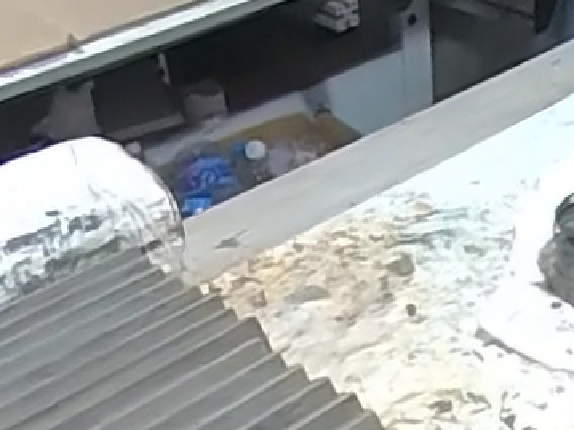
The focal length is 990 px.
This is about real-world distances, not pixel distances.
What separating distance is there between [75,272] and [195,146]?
45.81 inches

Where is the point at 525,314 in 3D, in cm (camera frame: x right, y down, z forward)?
(16.1, 6.7, 67.8)

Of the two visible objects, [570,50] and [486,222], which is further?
[570,50]

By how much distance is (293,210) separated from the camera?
865 mm

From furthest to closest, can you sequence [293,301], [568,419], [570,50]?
[570,50] > [293,301] > [568,419]

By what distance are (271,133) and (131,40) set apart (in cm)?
62.2

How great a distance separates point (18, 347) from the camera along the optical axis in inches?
24.74

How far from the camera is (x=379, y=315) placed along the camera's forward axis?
2.320 ft

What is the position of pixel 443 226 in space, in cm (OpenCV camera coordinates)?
(12.4, 0.9, 79.4)

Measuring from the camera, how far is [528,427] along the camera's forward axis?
597 mm

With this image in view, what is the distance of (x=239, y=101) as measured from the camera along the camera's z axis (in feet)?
6.523

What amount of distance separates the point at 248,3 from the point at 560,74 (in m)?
0.608

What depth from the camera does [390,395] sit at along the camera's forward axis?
63.3 cm

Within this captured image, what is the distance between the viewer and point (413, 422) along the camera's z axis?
609 mm

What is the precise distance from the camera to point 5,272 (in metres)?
0.678

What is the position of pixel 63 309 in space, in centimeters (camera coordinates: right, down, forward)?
(-15.2, 6.4, 66.9)

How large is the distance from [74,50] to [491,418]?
97.3cm

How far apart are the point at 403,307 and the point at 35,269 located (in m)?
0.262

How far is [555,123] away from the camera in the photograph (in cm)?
89.3

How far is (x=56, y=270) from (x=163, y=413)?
182mm

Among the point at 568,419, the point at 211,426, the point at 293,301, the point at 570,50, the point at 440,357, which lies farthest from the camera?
the point at 570,50

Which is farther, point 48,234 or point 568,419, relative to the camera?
point 48,234

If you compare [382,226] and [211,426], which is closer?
[211,426]
